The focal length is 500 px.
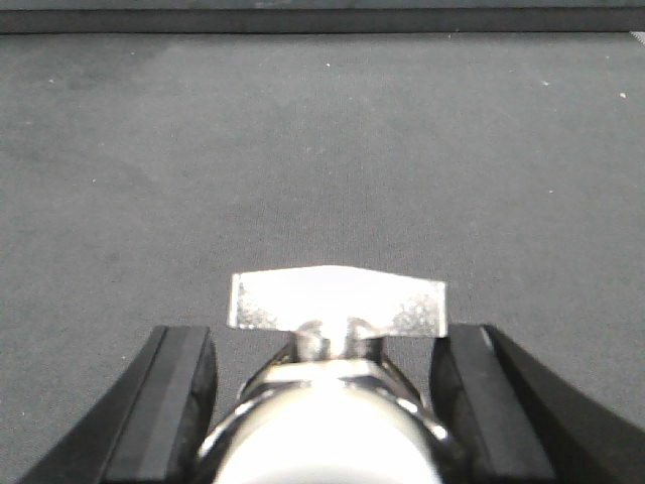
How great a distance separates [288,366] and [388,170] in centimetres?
46.9

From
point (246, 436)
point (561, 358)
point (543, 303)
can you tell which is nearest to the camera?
point (246, 436)

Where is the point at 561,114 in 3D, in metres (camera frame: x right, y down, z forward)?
(0.304, -0.142, 0.637)

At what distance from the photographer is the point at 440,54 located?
0.763 metres

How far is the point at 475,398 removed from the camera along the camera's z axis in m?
0.088

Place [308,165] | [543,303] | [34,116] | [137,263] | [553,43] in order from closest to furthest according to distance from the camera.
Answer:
[543,303] → [137,263] → [308,165] → [34,116] → [553,43]

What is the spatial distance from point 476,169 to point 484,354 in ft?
1.586

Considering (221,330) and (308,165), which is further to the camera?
(308,165)

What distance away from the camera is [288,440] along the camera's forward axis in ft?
0.259

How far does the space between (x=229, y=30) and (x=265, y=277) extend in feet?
2.526

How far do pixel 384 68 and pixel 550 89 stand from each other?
0.231 m

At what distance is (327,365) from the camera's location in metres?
0.100

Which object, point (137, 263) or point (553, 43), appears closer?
point (137, 263)

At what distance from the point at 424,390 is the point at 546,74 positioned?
56.9cm

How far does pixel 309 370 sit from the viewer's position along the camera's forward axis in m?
0.098

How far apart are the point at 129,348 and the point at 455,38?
67.1 centimetres

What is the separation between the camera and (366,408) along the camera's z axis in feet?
0.280

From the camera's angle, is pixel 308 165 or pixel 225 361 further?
pixel 308 165

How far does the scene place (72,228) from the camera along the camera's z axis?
1.654 feet

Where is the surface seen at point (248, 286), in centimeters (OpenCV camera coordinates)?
(-1.8, 1.5, 12.0)

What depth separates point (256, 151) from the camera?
1.944 ft

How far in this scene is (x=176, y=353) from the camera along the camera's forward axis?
102mm

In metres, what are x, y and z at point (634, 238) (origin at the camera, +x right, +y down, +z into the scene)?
(0.293, 0.011, 0.472)
